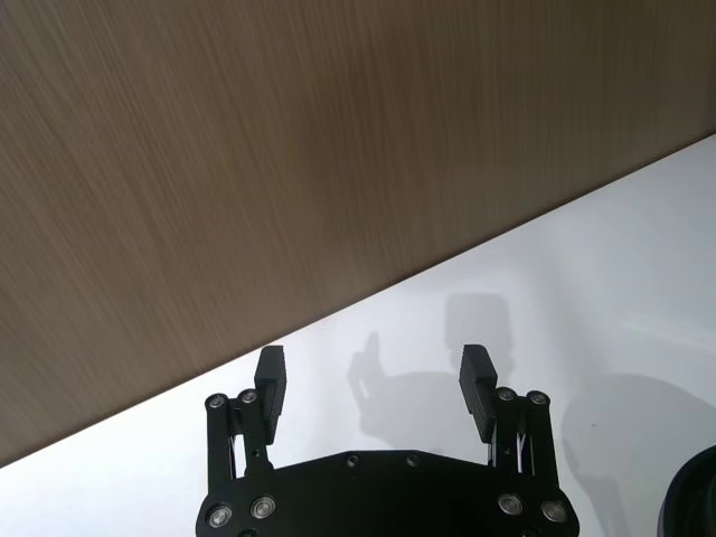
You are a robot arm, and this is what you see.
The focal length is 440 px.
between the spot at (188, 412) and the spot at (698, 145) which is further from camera the spot at (698, 145)
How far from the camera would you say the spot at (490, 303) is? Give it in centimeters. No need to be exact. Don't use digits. thirty-eight centimetres
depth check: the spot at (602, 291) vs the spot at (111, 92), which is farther the spot at (602, 291)
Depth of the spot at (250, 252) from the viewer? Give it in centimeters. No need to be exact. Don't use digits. thirty-six centimetres
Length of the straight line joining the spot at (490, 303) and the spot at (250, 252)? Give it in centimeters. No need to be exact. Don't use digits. twenty-one centimetres
